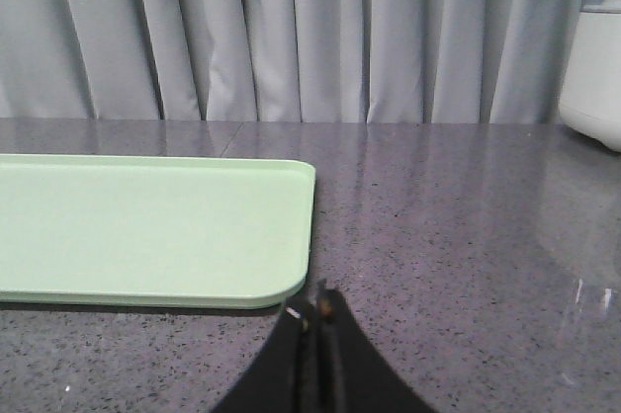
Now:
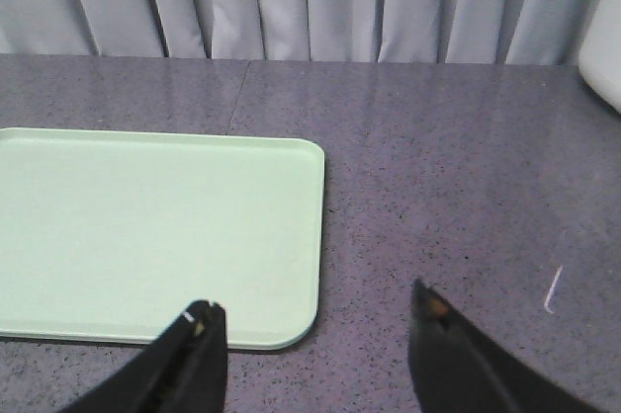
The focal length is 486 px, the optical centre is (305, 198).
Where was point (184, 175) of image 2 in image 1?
[169, 187]
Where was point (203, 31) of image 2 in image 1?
[199, 95]
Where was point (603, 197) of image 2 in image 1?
[606, 202]
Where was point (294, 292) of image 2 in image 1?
[281, 267]
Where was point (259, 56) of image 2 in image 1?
[252, 118]
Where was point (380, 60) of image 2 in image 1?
[368, 120]
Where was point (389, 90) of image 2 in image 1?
[378, 137]
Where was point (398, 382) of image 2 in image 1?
[402, 338]
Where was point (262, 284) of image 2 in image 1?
[246, 260]
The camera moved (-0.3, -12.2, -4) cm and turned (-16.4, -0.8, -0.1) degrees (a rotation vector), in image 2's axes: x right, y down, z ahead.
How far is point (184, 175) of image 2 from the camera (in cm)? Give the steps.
Same point in image 1: (169, 187)
Lens distortion: small
With the camera's turn undone = (169, 187) rotated by (16.4, 0.8, 0.1) degrees = (170, 43)
Disparity in y = 43 − 175 = -132 px
Pixels from centre = 43 − 198 = -155 px
Depth = (focal length × move down − pixels from centre × move ahead) / disparity = (486 × (-12.2) − (-155) × (-4)) / (-132) = (-5929.2 − 620) / (-132) = -6549.2 / (-132) = 49.6 cm
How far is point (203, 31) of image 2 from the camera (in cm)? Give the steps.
Same point in image 1: (199, 95)
Lens distortion: small
With the camera's turn undone = (199, 95) rotated by (16.4, 0.8, 0.1) degrees = (195, -64)
Disparity in y = -64 − 31 = -95 px
Pixels from centre = -64 − 198 = -262 px
Depth = (focal length × move down − pixels from centre × move ahead) / disparity = (486 × (-12.2) − (-262) × (-4)) / (-95) = (-5929.2 − 1048) / (-95) = -6977.2 / (-95) = 73.4 cm
